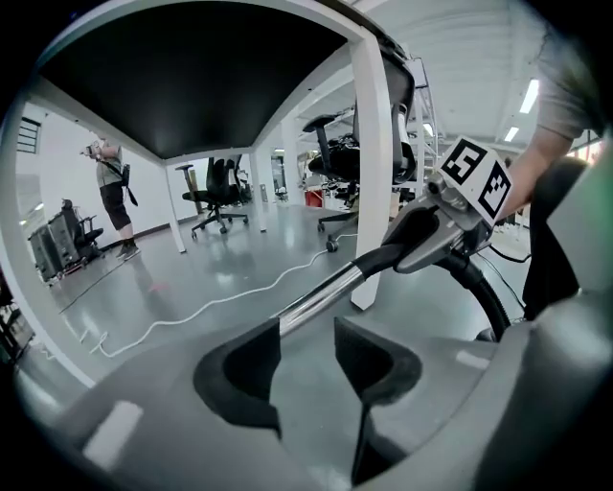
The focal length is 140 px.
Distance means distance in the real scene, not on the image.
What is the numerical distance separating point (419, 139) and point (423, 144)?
0.181 ft

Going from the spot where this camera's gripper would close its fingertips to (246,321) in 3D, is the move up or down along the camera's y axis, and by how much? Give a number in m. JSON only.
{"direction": "down", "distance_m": 0.168}

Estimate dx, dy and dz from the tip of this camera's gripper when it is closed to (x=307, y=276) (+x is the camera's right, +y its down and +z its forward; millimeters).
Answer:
(-16, 65, 476)

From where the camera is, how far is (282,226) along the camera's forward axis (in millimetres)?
1370

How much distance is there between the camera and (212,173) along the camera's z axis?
3.729ft

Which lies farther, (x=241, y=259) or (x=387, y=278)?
(x=241, y=259)

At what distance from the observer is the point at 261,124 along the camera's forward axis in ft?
2.078

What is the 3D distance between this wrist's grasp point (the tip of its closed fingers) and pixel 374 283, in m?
0.296

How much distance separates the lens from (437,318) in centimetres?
31.5

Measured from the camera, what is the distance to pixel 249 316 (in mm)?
405

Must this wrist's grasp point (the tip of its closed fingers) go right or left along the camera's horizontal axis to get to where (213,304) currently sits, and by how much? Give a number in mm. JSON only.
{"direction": "left", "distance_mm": 357}

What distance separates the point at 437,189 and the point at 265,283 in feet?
1.907

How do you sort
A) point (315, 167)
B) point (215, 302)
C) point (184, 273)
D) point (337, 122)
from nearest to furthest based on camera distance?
point (215, 302)
point (184, 273)
point (315, 167)
point (337, 122)

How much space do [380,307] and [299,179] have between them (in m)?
2.720

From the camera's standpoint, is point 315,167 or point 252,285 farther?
point 315,167

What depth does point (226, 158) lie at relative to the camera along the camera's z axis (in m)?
1.244

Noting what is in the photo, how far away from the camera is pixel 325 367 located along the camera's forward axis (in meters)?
0.265

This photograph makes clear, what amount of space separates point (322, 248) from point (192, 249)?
3.456 feet

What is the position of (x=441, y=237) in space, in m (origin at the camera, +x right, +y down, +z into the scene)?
(0.160, -0.013, 0.141)

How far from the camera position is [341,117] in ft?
4.735

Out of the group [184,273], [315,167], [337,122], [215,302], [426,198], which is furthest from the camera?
[337,122]

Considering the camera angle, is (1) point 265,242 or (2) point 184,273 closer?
(2) point 184,273

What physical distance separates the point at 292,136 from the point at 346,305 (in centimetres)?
307.4

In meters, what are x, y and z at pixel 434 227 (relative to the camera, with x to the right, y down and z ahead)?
(0.163, -0.026, 0.156)

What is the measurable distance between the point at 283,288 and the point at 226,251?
0.609 m

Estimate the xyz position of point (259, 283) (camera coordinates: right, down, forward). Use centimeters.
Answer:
(-20.6, 14.5, 56.3)

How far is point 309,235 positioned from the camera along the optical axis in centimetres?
107.5
